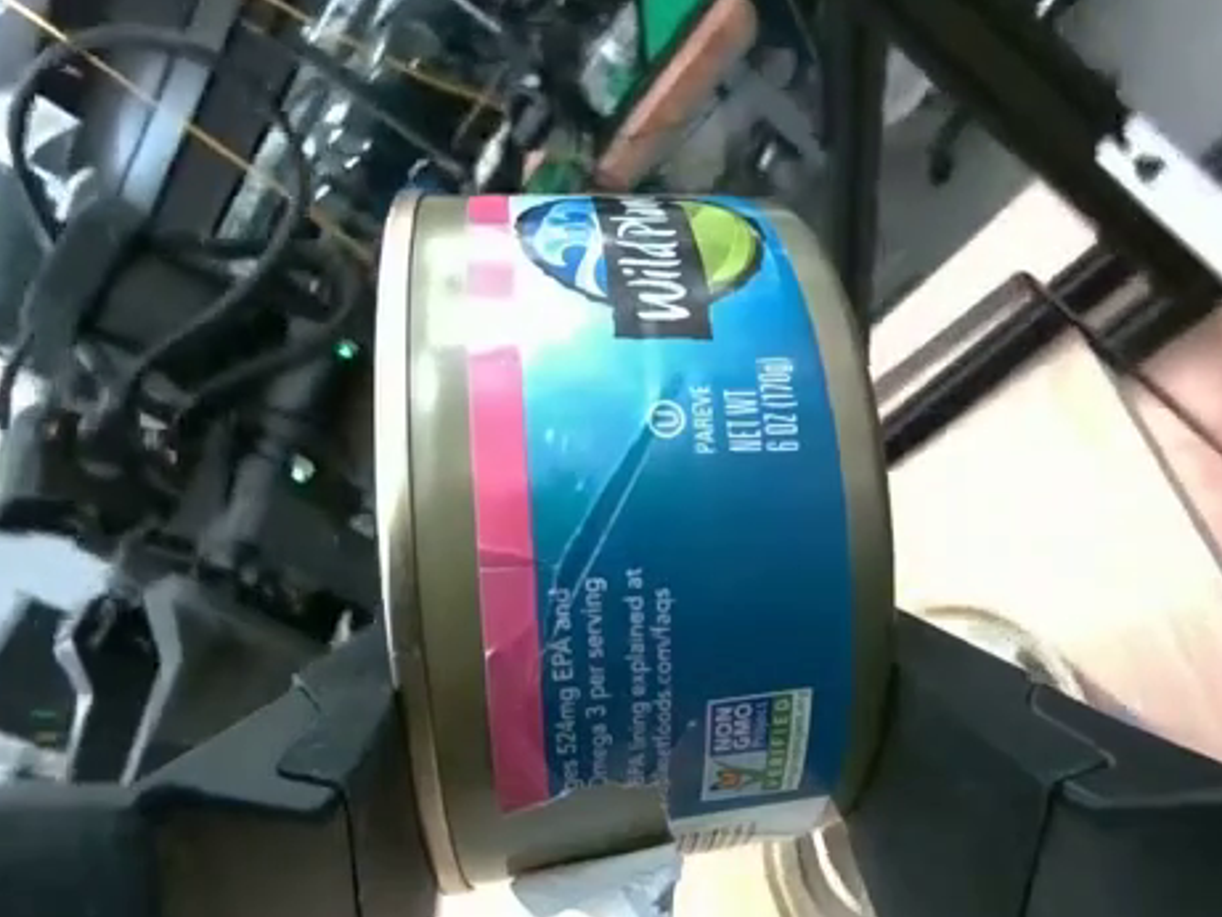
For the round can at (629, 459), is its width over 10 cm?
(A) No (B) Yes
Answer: A
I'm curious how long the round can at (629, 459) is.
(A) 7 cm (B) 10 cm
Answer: A
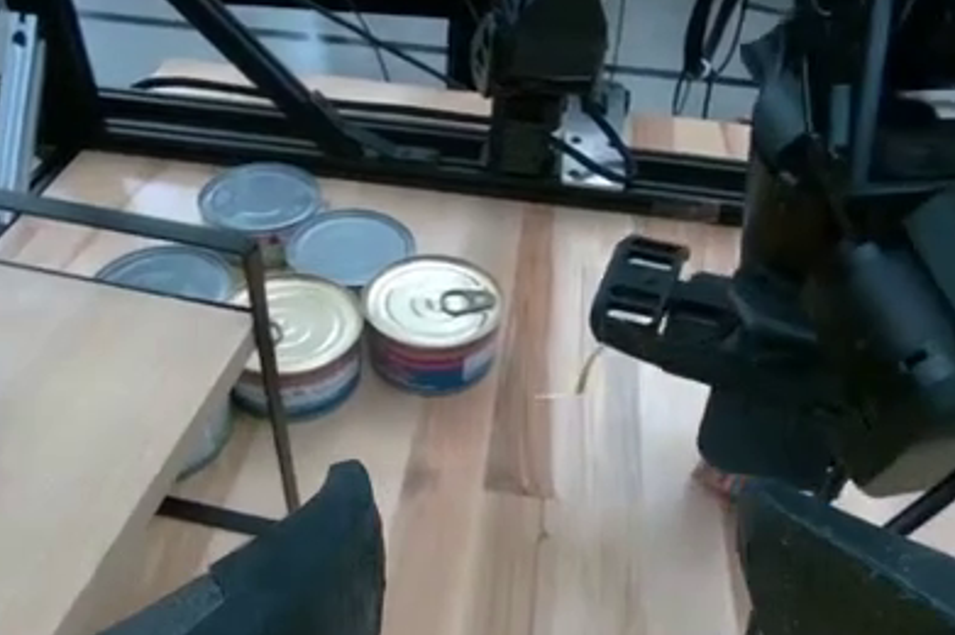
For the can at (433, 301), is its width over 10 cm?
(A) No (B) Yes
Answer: A
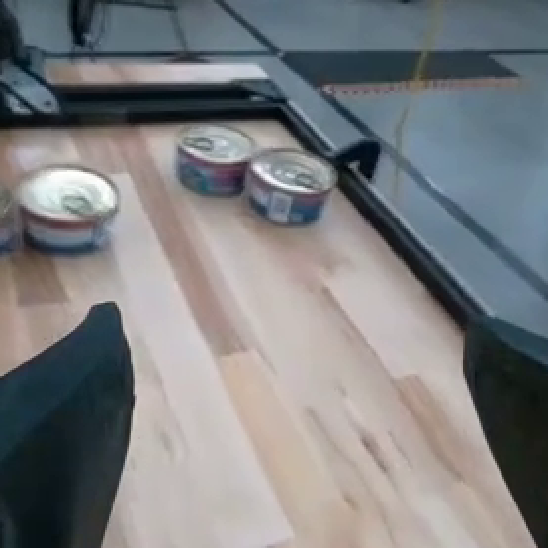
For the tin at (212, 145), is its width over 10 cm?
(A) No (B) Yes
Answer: A
